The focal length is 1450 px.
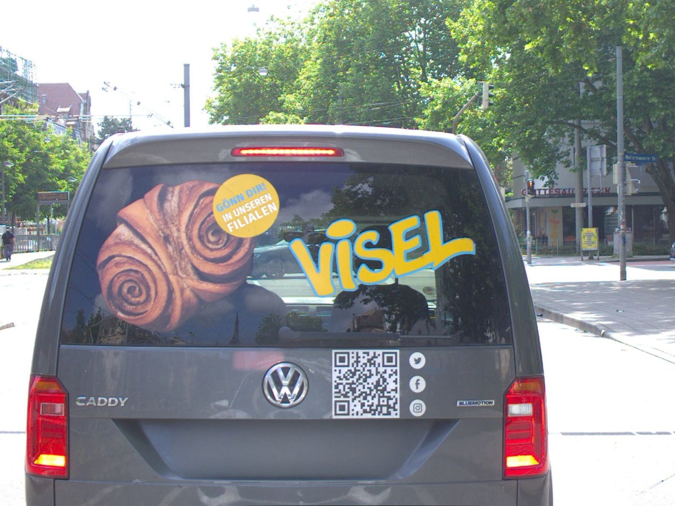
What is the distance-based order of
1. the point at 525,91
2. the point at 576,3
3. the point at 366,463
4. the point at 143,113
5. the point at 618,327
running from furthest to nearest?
1. the point at 525,91
2. the point at 143,113
3. the point at 576,3
4. the point at 618,327
5. the point at 366,463

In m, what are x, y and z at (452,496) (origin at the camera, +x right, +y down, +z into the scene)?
(0.33, 0.71, 4.22)

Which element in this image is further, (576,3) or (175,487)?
(576,3)

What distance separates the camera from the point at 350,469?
4.28 meters

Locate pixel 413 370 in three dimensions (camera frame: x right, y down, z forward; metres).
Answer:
(0.22, 0.34, 4.24)

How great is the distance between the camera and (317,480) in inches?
167

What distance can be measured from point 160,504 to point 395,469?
69cm

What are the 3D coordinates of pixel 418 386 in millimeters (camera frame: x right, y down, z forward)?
(236, 387, 4211)

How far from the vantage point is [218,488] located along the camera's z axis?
418 centimetres

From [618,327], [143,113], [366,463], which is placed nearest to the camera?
[366,463]

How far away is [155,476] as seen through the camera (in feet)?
13.8

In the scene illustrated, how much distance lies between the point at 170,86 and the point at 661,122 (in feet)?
99.5

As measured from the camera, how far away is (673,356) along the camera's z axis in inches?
643

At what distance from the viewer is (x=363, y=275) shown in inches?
164

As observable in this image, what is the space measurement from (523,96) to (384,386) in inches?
2668

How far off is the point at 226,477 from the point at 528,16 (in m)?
32.8

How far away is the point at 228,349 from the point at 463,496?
808 mm

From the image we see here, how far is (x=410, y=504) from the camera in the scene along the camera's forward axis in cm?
416

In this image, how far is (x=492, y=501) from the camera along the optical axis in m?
4.26

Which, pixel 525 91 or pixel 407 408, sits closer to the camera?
pixel 407 408

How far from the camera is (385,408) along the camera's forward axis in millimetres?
4211

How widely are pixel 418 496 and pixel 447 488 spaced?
89 millimetres

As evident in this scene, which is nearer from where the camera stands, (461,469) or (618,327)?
(461,469)
